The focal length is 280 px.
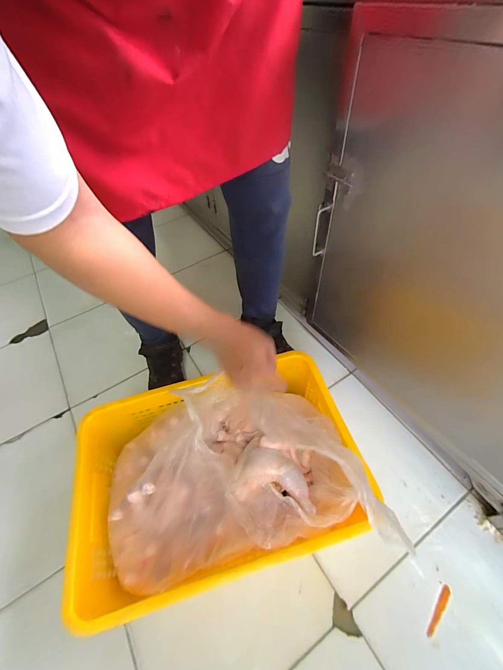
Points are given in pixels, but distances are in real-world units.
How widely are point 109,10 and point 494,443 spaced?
87.1 cm

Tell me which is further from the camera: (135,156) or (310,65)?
(310,65)

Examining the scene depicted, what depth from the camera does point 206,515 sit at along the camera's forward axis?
514mm

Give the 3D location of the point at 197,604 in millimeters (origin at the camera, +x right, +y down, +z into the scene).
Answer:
(-115, 571, 603)

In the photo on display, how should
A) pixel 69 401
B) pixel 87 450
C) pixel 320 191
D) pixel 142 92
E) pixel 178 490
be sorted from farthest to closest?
pixel 69 401
pixel 320 191
pixel 87 450
pixel 178 490
pixel 142 92

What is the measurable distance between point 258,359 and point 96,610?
1.568 feet

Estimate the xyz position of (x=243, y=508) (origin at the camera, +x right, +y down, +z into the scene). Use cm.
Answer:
(-1.3, 29.2, 48.0)

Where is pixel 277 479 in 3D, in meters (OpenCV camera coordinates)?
(0.048, 0.266, 0.525)

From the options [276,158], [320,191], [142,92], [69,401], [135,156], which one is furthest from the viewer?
[69,401]

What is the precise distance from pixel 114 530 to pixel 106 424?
0.656 ft

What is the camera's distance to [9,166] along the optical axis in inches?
8.21

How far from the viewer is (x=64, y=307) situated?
1.125 meters

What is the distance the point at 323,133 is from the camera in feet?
1.919

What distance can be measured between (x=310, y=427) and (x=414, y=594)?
1.474 ft

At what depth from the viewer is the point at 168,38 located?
0.337 metres

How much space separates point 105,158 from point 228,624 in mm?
867

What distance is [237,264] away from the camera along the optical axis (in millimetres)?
707

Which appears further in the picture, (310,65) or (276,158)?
(310,65)

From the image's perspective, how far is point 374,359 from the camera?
0.711 m

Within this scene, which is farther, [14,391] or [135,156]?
[14,391]

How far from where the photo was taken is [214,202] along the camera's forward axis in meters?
1.132

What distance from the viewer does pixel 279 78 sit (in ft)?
1.307

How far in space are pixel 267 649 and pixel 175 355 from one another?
681 millimetres
